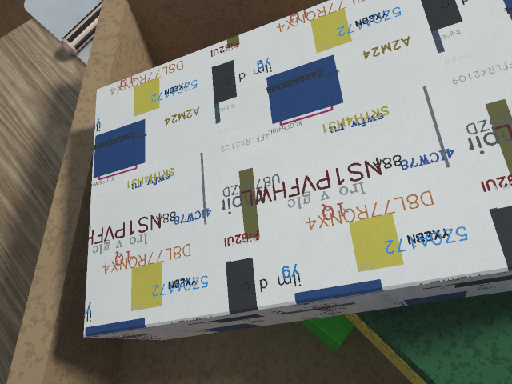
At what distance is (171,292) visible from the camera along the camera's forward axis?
0.138m

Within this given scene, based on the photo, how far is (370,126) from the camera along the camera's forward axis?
13.0cm

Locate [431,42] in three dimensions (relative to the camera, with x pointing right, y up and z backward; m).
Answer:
(0.053, 0.045, -0.131)

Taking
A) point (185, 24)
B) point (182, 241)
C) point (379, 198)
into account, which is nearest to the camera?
point (379, 198)

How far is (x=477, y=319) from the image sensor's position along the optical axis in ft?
0.499

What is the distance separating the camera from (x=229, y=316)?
0.437ft

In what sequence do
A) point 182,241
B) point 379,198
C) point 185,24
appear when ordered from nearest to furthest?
1. point 379,198
2. point 182,241
3. point 185,24

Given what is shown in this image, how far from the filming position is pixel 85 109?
0.214 m

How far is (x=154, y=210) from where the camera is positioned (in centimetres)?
15.1

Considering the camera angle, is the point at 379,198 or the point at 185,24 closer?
the point at 379,198

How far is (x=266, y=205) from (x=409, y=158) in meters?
0.044

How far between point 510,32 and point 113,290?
14.7 centimetres

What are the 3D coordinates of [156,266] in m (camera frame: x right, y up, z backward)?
(-0.033, -0.025, -0.144)

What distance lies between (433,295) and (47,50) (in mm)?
335

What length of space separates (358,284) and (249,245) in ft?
0.115

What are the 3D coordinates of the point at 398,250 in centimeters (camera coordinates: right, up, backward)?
(3.8, -1.6, -11.5)

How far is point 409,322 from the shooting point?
0.520 feet

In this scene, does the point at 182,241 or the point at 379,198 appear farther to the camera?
the point at 182,241

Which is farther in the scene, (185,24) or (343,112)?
(185,24)

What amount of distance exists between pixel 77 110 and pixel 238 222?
0.408 feet

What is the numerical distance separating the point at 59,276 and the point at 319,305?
0.365 feet

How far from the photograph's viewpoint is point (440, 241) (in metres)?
0.112

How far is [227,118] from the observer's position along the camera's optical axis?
0.152m
